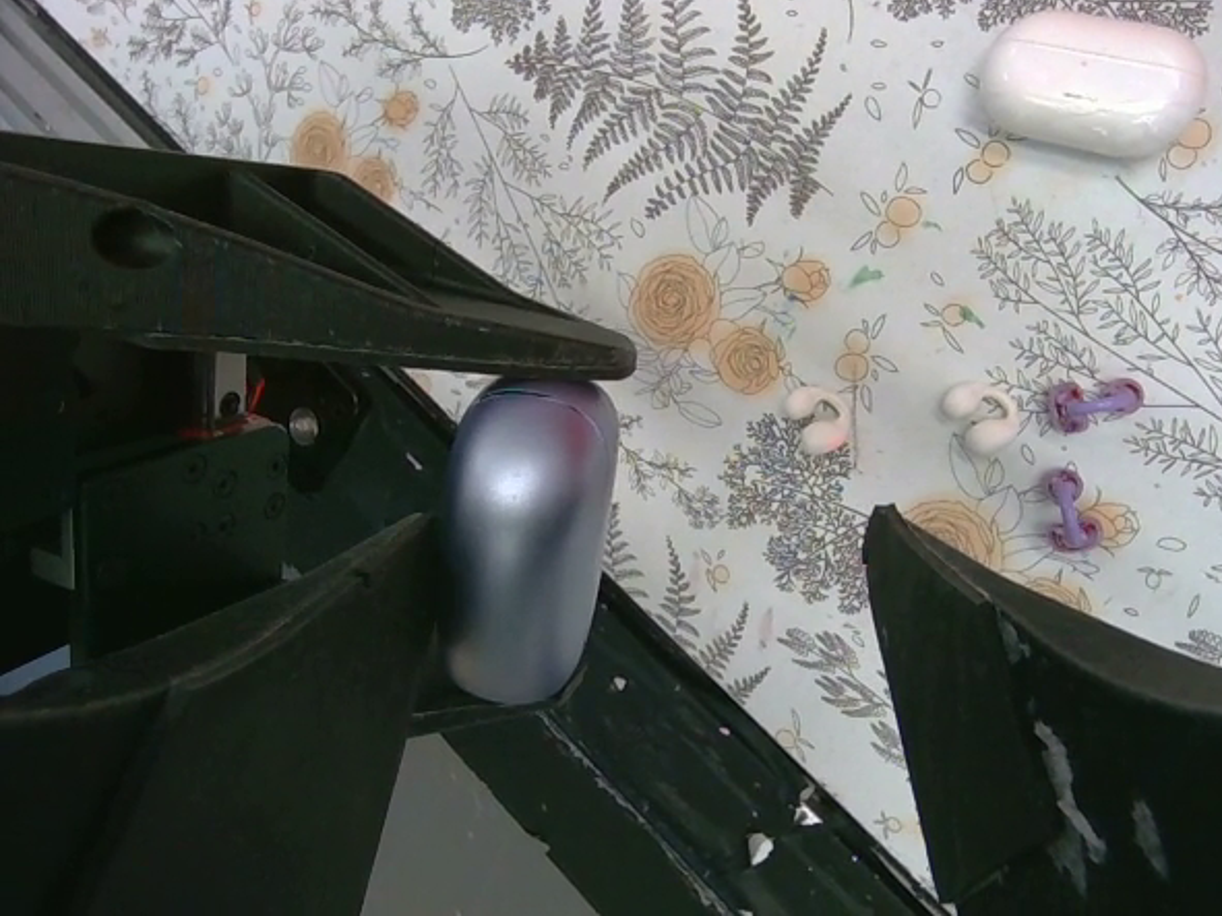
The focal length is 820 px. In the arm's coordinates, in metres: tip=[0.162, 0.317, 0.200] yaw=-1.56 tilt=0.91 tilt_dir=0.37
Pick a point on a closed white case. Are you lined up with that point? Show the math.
Closed white case: at (1092, 83)
Where the gripper would land if lowered vertically: (855, 459)
Gap right in the image ~ 0.079 m
Gap up in the image ~ 0.124 m
Image right, in the arm's axes = (cos(yaw), sin(yaw)) = (cos(-1.56), sin(-1.56)) = (0.011, -1.000)
Image up, in the arm's axes = (-sin(yaw), cos(yaw)) = (1.000, 0.011)
Move = gap right * image right + gap up * image up = 0.079 * (0.011, -1.000) + 0.124 * (1.000, 0.011) = (0.125, -0.078) m
New position = tip + move = (0.162, 0.317) + (0.125, -0.078) = (0.287, 0.239) m
Distance to move = sqrt(0.125**2 + (-0.078)**2) = 0.147 m
Lined up (within 0.02 m)? 0.147 >= 0.02, so no
